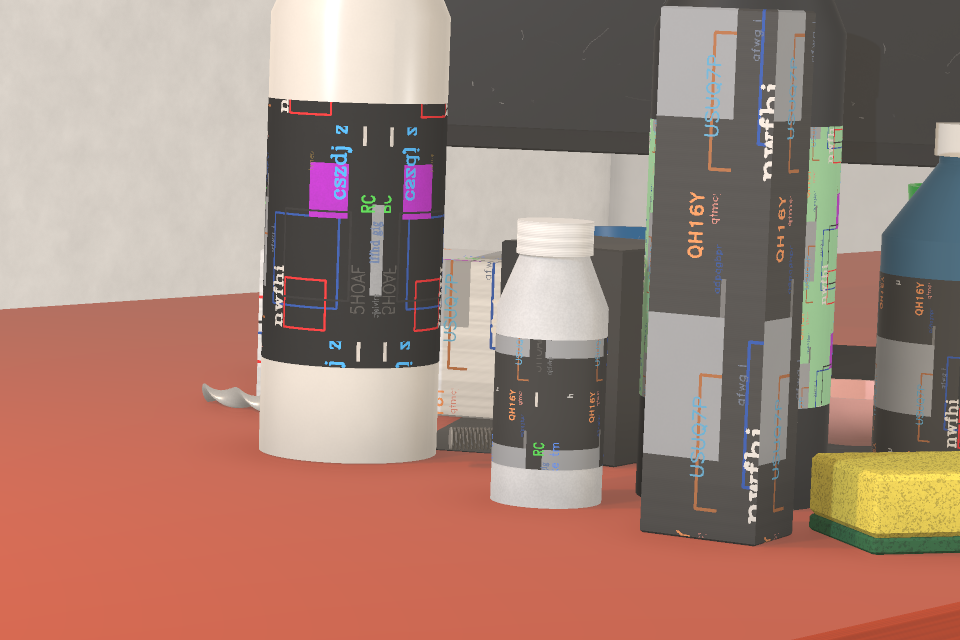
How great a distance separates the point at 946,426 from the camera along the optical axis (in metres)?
1.248

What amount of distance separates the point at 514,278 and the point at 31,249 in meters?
3.138

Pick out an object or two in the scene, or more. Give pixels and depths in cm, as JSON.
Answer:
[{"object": "bottle", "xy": [550, 371], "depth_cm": 120.7}]

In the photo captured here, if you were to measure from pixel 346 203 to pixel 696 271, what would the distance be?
0.672 ft

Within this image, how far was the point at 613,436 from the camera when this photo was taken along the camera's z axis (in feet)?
4.339

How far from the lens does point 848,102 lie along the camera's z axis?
165.2 centimetres

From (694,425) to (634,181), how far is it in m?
4.255

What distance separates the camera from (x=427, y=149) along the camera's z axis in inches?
51.60

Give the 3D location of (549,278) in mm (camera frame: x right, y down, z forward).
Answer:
(27, -16, 1208)

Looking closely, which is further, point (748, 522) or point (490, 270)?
point (490, 270)

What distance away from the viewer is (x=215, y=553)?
1.090 m

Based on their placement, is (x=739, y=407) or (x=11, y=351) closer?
(x=739, y=407)

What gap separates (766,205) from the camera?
44.49 inches

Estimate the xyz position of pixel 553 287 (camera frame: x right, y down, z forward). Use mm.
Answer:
(28, -12, 1207)

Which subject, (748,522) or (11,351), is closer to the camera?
(748,522)

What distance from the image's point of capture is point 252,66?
463.1 centimetres

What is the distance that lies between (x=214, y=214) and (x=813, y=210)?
341.3cm

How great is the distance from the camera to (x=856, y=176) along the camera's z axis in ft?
16.850
